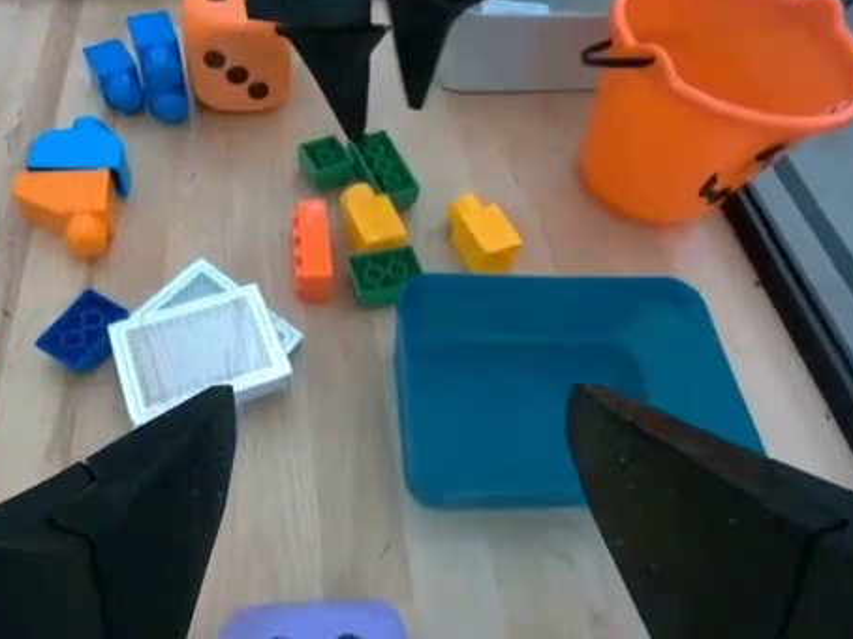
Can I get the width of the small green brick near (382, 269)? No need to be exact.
5 centimetres
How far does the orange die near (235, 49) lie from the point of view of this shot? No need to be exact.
45 centimetres
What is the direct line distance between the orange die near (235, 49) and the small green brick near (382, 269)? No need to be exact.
20 centimetres
